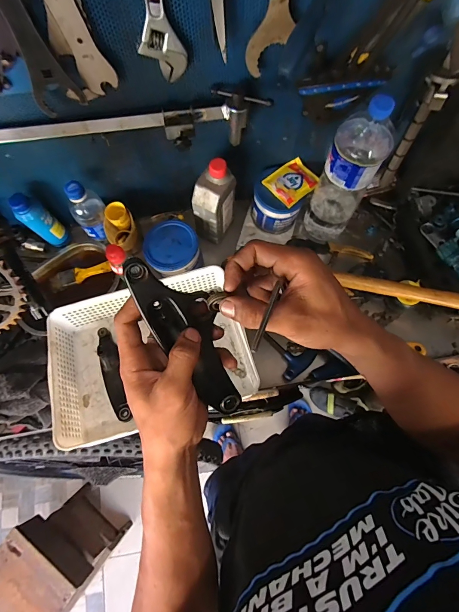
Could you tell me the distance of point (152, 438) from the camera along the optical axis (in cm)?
27.0

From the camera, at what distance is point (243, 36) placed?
0.419m

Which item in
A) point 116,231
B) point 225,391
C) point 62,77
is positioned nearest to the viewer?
point 225,391

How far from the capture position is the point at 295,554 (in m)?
0.259

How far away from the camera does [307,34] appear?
372mm

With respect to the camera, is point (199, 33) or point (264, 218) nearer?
point (199, 33)

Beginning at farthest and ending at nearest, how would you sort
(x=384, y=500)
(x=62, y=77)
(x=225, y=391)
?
(x=62, y=77) → (x=225, y=391) → (x=384, y=500)

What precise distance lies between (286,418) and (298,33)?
4.182 ft

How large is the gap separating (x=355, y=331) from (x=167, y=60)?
1.389 ft

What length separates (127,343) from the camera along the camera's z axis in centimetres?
28.6

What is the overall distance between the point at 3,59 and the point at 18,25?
0.054 metres

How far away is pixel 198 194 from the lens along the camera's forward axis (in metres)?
0.577

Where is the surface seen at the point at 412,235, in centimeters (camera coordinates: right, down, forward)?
(37.7, -14.5, 66.4)

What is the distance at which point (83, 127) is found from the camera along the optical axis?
1.565 feet

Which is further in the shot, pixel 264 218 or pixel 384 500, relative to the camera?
pixel 264 218

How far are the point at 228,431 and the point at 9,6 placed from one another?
133.1 centimetres

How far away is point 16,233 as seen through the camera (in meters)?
0.679

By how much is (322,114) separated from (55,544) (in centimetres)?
131.0

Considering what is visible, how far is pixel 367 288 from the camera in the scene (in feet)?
2.006

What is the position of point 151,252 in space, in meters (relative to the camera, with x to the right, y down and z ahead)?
(-0.146, -0.100, 0.605)

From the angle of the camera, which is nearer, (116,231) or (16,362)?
(16,362)

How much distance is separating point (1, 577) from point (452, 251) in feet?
4.536

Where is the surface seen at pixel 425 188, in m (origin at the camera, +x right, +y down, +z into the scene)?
(0.400, -0.239, 0.658)
